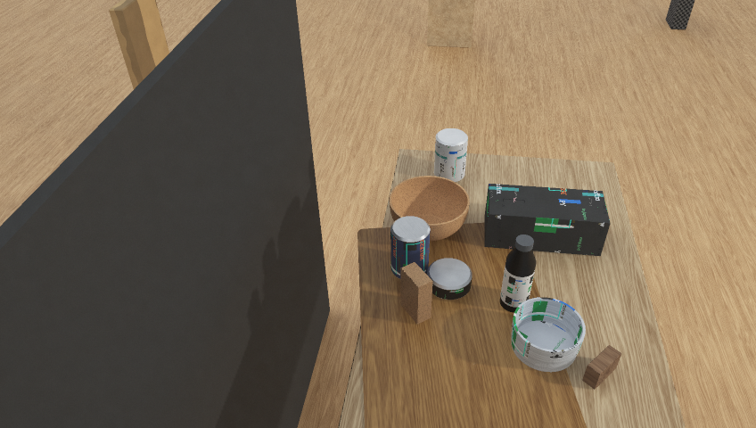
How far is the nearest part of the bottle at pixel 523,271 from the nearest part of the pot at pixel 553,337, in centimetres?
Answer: About 2.1 centimeters
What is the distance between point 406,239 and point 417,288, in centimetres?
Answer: About 11.0 centimeters
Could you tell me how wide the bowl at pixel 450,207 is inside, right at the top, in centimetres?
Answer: About 15.8 centimeters
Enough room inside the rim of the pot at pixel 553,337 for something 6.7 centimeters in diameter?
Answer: Yep
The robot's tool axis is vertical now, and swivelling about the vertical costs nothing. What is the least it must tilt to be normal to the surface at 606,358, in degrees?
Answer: About 0°
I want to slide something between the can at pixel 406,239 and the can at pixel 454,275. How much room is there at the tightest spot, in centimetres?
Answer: About 0.7 centimeters
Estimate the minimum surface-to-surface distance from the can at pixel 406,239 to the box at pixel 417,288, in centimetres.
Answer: About 4.2 centimeters
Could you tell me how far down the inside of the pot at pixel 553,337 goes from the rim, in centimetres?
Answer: About 5.5 centimeters
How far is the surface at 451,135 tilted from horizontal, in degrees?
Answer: About 0°
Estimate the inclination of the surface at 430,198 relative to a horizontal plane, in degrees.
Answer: About 55°
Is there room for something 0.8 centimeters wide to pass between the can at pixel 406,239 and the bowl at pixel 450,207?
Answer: Yep
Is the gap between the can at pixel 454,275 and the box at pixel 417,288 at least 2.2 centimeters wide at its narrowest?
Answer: Yep
